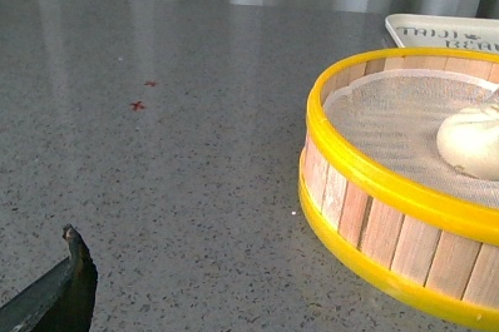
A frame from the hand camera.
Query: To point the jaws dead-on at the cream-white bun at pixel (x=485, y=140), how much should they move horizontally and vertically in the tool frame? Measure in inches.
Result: right 4.9, then down 2.6
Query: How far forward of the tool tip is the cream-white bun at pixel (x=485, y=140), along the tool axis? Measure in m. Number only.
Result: 0.179
